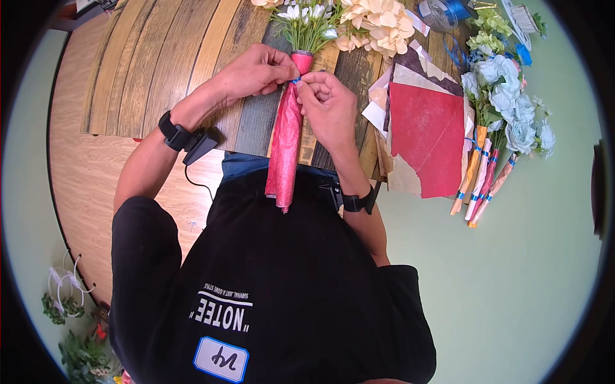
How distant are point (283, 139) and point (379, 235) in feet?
0.820

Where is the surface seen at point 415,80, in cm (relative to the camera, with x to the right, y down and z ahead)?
(22.4, -22.4, 31.4)

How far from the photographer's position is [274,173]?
1.116 feet

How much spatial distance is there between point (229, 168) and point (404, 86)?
0.459m

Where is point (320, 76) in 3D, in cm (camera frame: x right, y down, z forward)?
(2.1, -16.2, 25.0)

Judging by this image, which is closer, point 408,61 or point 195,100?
point 195,100

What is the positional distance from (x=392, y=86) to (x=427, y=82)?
11.0 cm

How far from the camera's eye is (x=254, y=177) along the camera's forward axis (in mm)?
468

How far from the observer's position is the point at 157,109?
0.255m

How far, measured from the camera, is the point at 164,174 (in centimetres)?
24.3

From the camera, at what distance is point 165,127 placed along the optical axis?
0.666 ft

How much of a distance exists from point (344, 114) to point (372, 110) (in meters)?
0.113

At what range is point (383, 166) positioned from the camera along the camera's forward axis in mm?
367

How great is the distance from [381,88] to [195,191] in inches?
41.38

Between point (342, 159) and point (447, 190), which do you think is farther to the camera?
point (447, 190)

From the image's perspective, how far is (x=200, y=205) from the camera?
1032 mm

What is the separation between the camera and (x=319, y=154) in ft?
1.133

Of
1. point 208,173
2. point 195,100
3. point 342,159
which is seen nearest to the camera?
point 195,100

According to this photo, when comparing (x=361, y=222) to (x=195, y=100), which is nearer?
(x=195, y=100)

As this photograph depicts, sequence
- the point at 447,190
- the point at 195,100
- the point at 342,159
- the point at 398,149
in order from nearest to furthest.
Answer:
the point at 195,100
the point at 342,159
the point at 398,149
the point at 447,190

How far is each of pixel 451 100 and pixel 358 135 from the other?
279 mm

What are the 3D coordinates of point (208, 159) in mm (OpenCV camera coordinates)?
(-508, -161, 941)

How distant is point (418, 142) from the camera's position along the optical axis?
367mm
